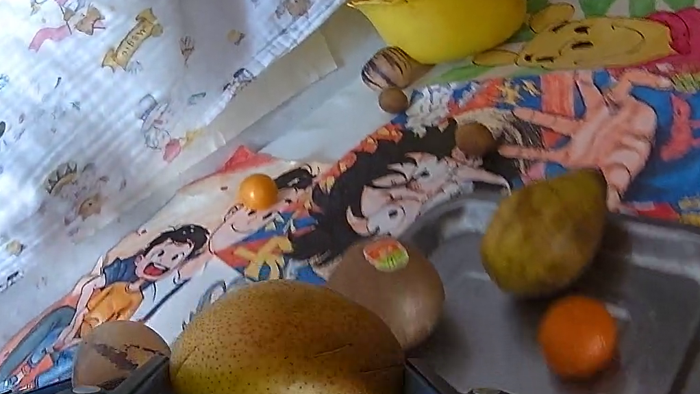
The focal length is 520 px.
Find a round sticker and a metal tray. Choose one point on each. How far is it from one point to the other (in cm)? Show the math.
Round sticker: at (388, 255), depth ≈ 25.0 cm
Metal tray: at (693, 293), depth ≈ 18.0 cm
Difference in the image plane ≈ 13.7 cm
Depth difference = 25.0 - 18.0 = 7.0 cm
Distance = sqrt(difference in the image plane^2 + depth difference^2) = sqrt(13.7^2 + 7.0^2) = 15.4 cm
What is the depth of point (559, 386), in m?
0.194
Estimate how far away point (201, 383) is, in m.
0.121
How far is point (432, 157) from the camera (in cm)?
39.8
